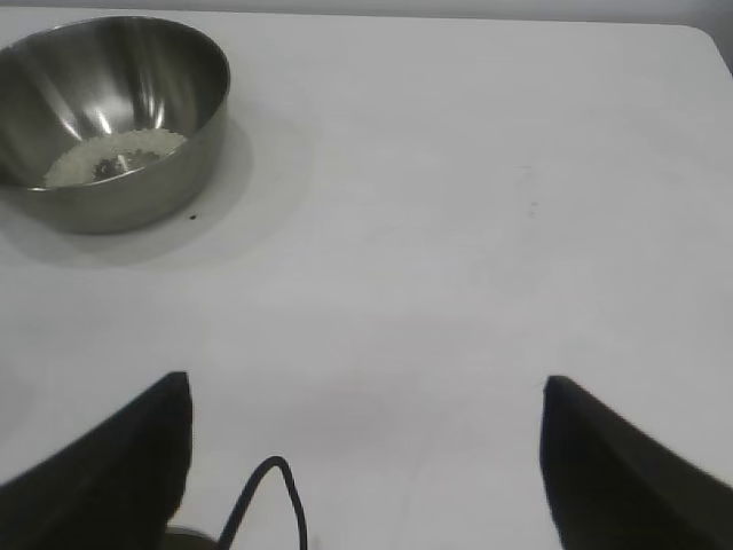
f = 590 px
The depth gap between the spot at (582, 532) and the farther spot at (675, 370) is 24.0 centimetres.
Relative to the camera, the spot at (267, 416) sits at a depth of 33.0 centimetres.
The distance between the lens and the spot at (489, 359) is 35.2 centimetres.
